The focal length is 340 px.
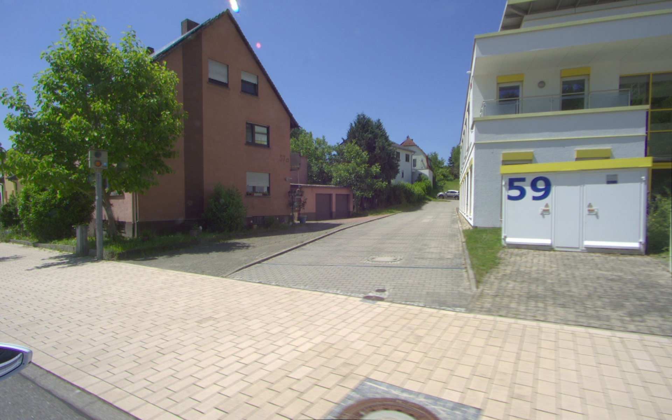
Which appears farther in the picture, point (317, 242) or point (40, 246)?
point (40, 246)

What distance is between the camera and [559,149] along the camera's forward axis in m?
13.0

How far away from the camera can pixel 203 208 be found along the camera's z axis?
17.3 m

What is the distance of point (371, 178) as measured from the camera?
3308cm

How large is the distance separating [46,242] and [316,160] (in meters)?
28.1

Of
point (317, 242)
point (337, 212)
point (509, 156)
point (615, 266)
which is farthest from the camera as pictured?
point (337, 212)

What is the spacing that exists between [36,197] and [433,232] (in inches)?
669

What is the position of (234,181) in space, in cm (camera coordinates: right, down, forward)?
(-554, -185, 1870)

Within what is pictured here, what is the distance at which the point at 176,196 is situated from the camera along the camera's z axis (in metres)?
16.2

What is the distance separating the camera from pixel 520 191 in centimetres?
884

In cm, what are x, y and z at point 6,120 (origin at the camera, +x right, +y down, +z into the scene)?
(-1023, -286, 1066)

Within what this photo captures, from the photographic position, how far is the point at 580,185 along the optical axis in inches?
323

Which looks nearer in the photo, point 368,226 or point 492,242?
point 492,242

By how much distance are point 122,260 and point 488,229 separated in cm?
1271

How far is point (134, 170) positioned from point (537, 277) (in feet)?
41.9

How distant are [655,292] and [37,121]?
53.0 feet

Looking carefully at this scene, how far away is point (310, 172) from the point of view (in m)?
36.2

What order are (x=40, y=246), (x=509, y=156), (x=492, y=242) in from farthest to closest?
(x=40, y=246), (x=509, y=156), (x=492, y=242)

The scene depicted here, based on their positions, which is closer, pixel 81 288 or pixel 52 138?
pixel 81 288

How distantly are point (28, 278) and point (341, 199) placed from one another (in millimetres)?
24853

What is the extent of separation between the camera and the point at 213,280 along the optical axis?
7166 mm

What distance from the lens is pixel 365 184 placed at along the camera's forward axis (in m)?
31.5

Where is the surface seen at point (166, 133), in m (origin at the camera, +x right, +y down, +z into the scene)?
(-6.01, -2.81, 12.19)
